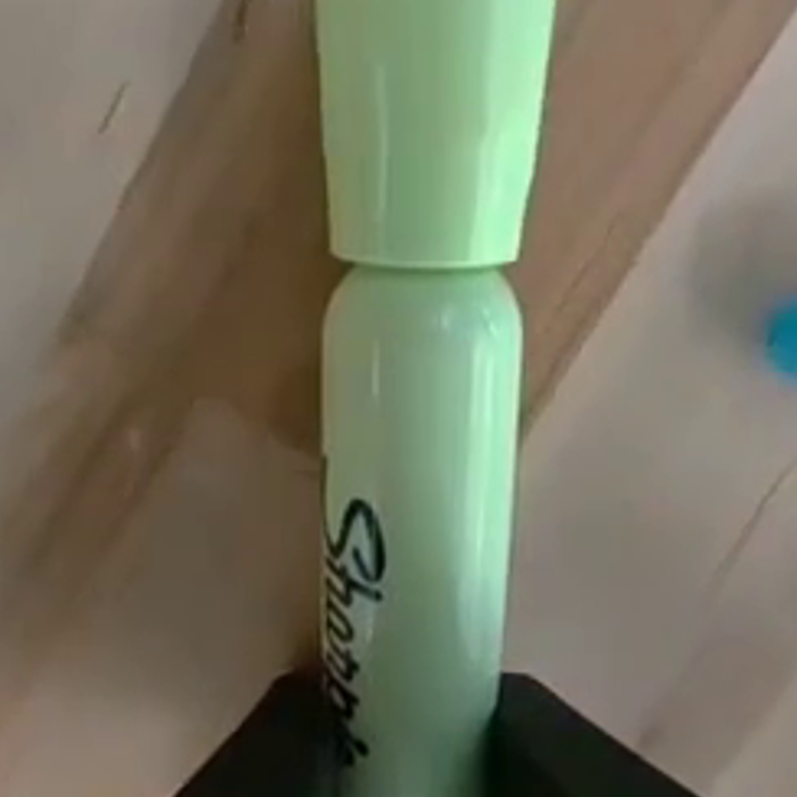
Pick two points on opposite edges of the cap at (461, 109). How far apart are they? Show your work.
Actual size ~ 1.7 cm
Edges: (321, 109), (540, 109)
Apparent size = 540 - 321 = 219 px
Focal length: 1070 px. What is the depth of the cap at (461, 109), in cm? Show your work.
Distance from the camera = focal length * actual size / apparent size = 1070 * 1.7 / 219 = 8.3 cm
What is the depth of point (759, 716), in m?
0.119
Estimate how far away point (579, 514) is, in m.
0.106
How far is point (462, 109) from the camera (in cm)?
7.9
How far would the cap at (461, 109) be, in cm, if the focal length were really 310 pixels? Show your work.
Distance from the camera = focal length * actual size / apparent size = 310 * 1.7 / 219 = 2.4 cm
